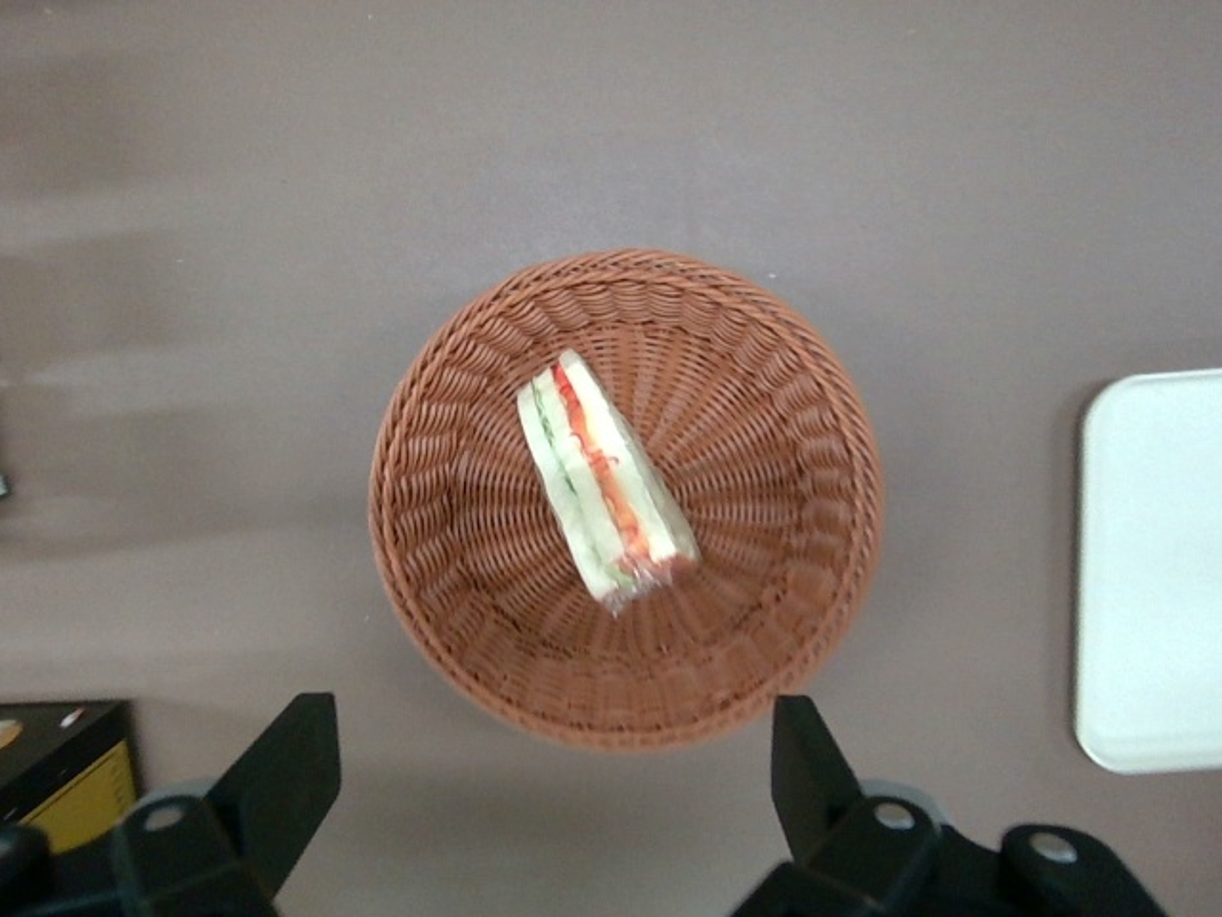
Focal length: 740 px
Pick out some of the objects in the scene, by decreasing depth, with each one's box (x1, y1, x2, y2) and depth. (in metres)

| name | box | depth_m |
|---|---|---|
| white plastic tray | [1075, 371, 1222, 774] | 0.484 |
| brown wicker basket | [370, 250, 882, 751] | 0.455 |
| black and yellow box | [0, 701, 141, 852] | 0.449 |
| wrapped sandwich | [517, 352, 699, 613] | 0.354 |

